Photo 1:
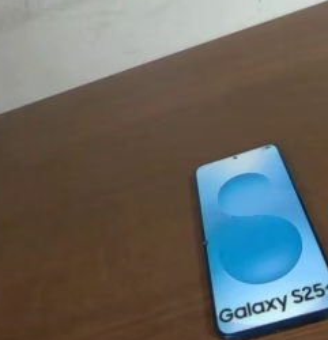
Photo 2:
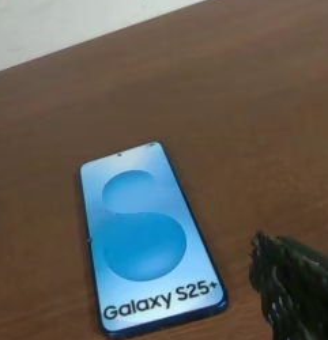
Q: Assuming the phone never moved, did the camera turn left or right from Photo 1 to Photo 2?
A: right
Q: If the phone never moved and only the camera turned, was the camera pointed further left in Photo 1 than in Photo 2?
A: yes
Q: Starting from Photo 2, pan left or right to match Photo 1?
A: left
